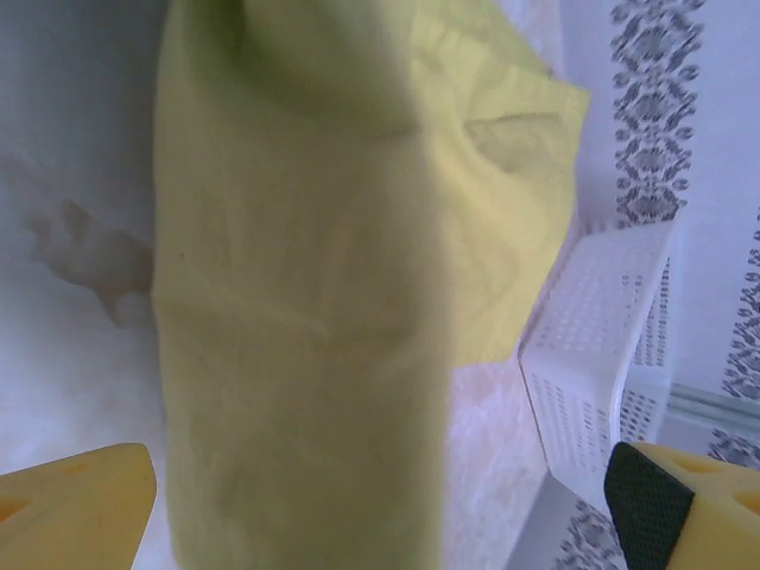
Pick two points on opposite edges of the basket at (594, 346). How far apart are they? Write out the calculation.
Actual size ≈ 34.0 cm
Edges: (593, 506), (599, 233)
Size in the image = √((599 − 593)² + (506 − 233)²) = 273 px
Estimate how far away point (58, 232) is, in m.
0.147
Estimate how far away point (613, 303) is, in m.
0.438
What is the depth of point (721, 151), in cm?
44.5
